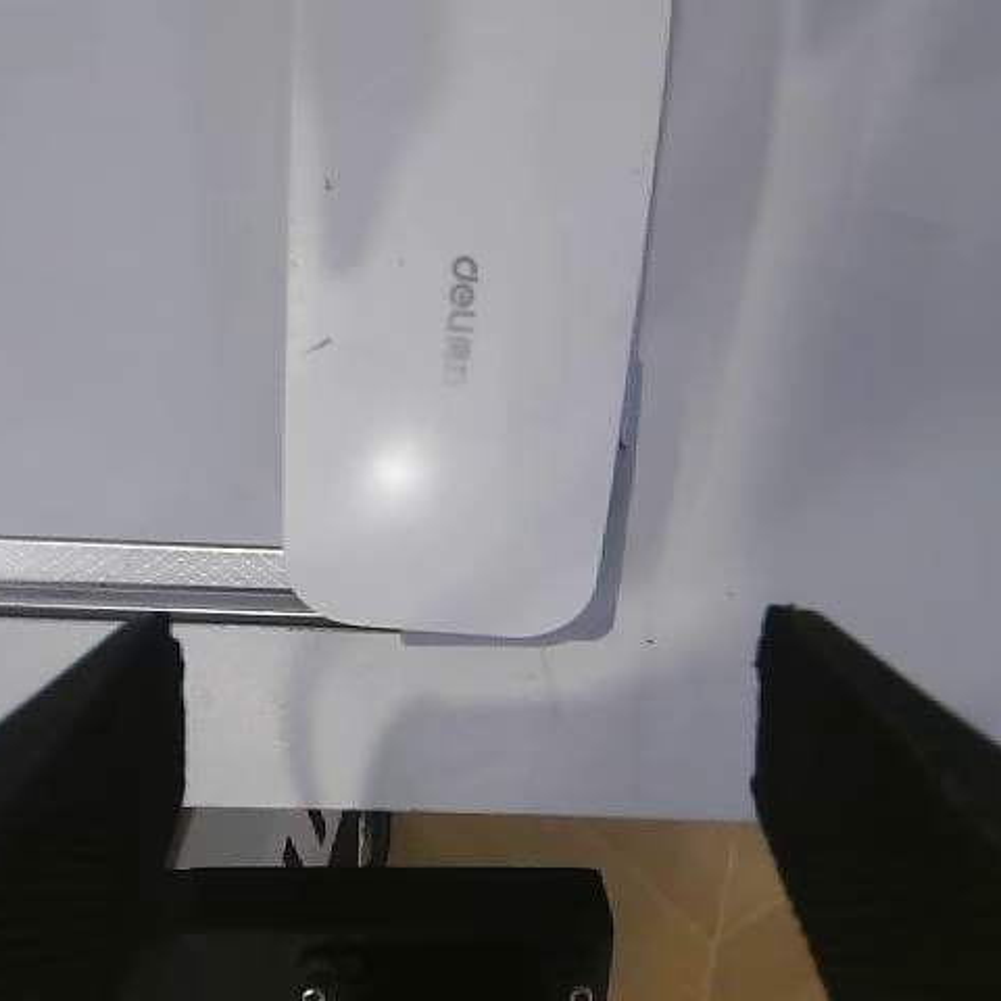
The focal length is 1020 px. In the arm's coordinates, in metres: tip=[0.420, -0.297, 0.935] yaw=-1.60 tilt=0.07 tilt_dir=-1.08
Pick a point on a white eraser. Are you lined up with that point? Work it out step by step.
White eraser: at (464, 313)
Going straight down, the gripper lands at: (436, 446)
Offset right in the image ~ 0.005 m
Offset up in the image ~ 0.025 m
Image right, in the arm's axes = (cos(yaw), sin(yaw)) = (cos(-1.60), sin(-1.60)) = (-0.029, -1.000)
Image up, in the arm's axes = (-sin(yaw), cos(yaw)) = (1.000, -0.029)
Move = offset right * image right + offset up * image up = 0.005 * (-0.029, -1.000) + 0.025 * (1.000, -0.029) = (0.025, -0.006) m
Target = tip + move = (0.420, -0.297) + (0.025, -0.006) = (0.445, -0.303) m
Distance to move = sqrt(0.025**2 + (-0.006)**2) = 0.026 m
Lined up (within 0.02 m)? 0.026 >= 0.02, so no
